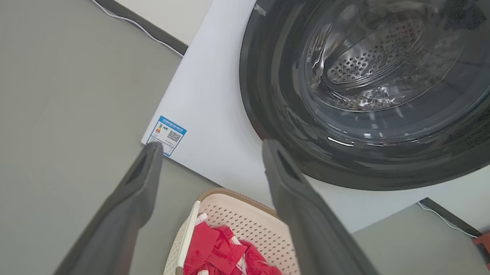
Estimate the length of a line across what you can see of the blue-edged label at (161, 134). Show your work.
Physical span ≈ 7.4 cm
Edges: (152, 129), (178, 143)
Span in pixels = sqrt((178 - 152)^2 + (143 - 129)^2) = 30 px
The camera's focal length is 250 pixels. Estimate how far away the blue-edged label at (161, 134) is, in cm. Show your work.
Depth = focal length * physical span / span in pixels = 250 * 7.4 / 30 = 61.7 cm
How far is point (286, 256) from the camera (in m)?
0.53
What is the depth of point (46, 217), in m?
0.43
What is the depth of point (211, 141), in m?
0.61
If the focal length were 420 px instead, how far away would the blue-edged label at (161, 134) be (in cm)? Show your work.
Depth = focal length * physical span / span in pixels = 420 * 7.4 / 30 = 103.6 cm
